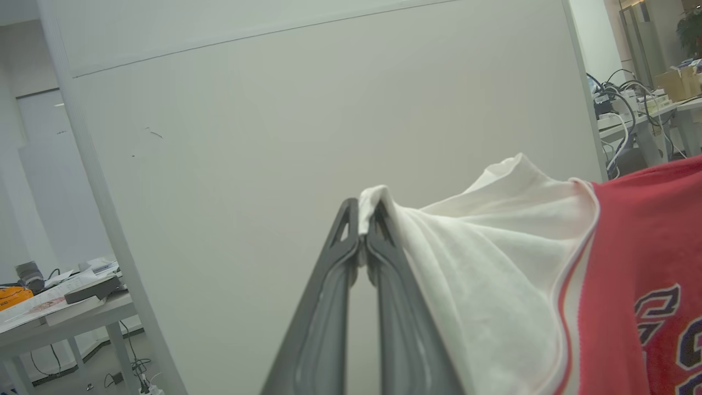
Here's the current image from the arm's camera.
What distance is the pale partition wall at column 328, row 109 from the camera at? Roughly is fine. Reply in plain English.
I'd estimate 23 inches.
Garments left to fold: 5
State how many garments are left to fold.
5 garments
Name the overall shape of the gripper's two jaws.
Long and tapered, narrowing toward the tips
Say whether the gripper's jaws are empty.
No, they are holding a piece of white fabric.
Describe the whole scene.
A gripper is pinching the edge of a white and red piece of clothing in front of a large pale panel. Cluttered tables with cables and other items are visible in the background on both sides.
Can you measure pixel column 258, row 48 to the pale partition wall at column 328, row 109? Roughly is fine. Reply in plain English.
Looks like 8 inches.
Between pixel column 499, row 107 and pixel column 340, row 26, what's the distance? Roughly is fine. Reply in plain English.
Straight line: 17 inches.
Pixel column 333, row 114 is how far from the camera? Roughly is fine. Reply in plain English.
Its depth is about 24 inches.
